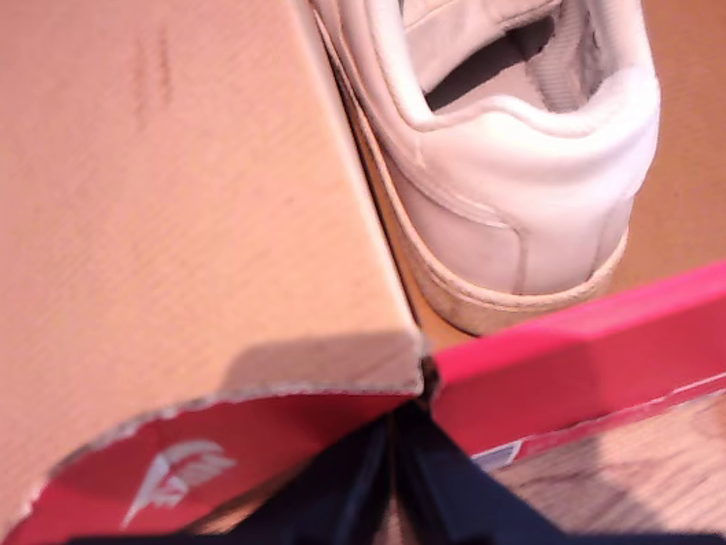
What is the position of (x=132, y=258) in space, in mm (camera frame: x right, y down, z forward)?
(-52, -3, 143)

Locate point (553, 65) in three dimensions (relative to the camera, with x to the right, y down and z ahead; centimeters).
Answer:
(5.8, -6.3, 19.0)

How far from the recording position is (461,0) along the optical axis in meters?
0.19

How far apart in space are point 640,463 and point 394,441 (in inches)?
4.65

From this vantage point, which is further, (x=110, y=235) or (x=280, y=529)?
(x=110, y=235)

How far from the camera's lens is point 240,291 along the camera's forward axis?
0.12m

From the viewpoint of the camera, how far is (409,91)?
0.460 feet

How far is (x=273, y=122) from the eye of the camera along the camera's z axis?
0.420 ft

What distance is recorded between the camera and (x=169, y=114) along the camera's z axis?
5.83 inches

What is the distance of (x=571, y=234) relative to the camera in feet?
0.45

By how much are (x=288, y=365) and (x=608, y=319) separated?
0.05 metres

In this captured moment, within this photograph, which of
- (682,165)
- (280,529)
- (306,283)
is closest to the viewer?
(280,529)

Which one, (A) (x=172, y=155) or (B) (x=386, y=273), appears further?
(A) (x=172, y=155)

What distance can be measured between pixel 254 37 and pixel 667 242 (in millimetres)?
147

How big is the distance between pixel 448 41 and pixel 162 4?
0.08m

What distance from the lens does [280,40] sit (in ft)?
0.44

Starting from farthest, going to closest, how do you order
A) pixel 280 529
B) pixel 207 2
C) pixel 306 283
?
1. pixel 207 2
2. pixel 306 283
3. pixel 280 529

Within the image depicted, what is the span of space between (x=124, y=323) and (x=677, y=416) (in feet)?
0.55

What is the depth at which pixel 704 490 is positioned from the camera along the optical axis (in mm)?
188

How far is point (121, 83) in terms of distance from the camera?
16.4cm

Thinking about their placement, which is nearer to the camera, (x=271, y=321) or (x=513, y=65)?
(x=271, y=321)

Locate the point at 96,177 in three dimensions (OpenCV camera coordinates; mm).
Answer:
(-68, -24, 160)

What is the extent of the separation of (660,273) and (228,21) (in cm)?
15.0
